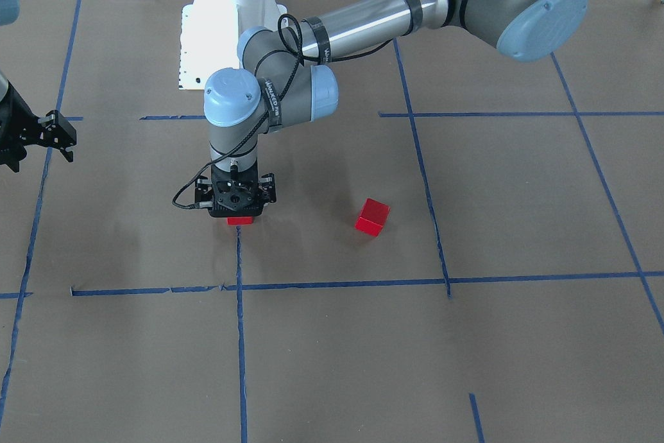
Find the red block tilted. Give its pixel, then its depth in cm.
(371, 220), 84.9 cm
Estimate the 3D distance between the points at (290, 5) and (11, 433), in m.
1.113
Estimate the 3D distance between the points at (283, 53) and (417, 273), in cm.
48.3
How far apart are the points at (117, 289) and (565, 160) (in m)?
0.990
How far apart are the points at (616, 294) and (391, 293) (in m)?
0.445
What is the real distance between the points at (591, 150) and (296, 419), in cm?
89.0
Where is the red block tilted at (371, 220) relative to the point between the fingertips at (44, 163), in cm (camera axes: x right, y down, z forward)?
57.9, 9.4, 9.5
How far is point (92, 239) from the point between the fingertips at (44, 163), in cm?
17.3
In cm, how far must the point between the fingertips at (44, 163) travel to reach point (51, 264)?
20.0
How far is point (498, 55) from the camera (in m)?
1.113
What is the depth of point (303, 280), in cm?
84.7
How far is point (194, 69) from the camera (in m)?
1.031
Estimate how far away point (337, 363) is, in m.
0.785
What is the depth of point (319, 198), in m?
0.922
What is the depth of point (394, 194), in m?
0.933
